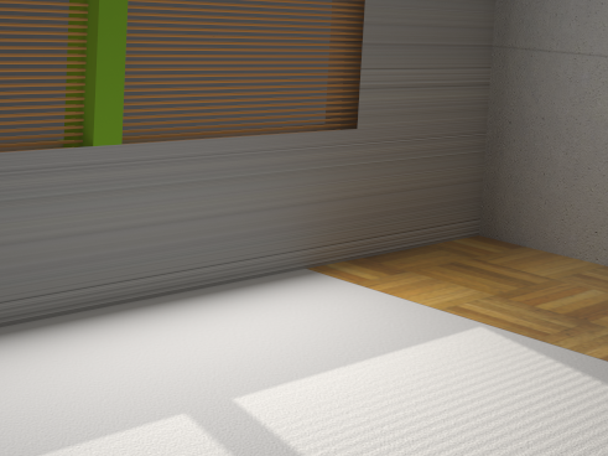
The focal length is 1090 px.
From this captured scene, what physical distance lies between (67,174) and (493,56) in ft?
9.06

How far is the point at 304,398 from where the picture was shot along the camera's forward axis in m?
3.68

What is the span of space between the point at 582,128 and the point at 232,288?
2.10 m

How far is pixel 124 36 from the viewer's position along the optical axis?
4.36m

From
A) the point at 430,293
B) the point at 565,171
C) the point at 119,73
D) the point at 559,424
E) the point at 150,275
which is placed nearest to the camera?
the point at 559,424

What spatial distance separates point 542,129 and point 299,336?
7.44 ft

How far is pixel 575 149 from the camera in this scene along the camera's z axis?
577cm

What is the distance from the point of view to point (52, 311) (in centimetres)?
439

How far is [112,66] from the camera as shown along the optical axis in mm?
4348

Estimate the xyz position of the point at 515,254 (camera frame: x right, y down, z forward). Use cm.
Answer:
(113, 14, 587)

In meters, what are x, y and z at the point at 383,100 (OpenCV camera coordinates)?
(0.40, -0.64, 5.51)

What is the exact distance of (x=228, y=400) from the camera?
3.63 meters

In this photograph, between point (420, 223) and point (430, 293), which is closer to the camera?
point (430, 293)

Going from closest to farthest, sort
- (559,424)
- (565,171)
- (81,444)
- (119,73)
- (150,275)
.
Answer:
1. (81,444)
2. (559,424)
3. (119,73)
4. (150,275)
5. (565,171)

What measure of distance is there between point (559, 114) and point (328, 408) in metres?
2.81

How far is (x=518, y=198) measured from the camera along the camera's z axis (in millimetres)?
6073

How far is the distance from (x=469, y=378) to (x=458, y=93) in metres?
2.37

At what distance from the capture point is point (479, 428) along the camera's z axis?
3.50m

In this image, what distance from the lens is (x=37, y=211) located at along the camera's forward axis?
4251mm

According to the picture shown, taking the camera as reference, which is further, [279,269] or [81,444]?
[279,269]

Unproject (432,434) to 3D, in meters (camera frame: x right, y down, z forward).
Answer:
(0.40, 0.62, 3.44)

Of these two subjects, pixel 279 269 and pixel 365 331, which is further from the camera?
pixel 279 269

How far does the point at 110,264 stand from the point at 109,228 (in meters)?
0.15
